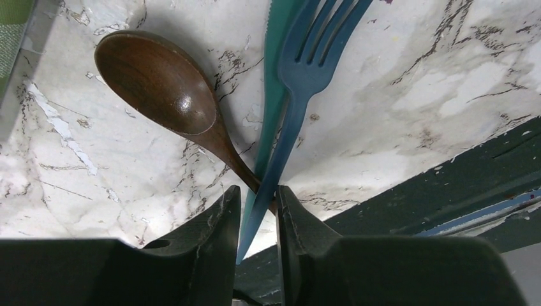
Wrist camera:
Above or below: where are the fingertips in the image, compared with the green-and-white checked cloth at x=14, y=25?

Below.

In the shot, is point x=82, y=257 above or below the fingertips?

Below.

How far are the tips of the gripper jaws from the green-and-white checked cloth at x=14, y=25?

About 0.11 m.

